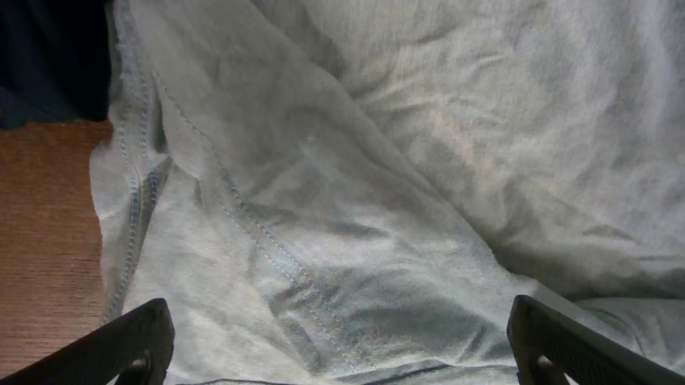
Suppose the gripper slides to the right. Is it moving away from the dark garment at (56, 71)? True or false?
True
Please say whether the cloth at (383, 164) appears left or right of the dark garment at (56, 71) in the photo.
Right
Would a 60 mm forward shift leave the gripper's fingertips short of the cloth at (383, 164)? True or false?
False
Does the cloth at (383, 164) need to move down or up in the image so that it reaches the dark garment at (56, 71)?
Up
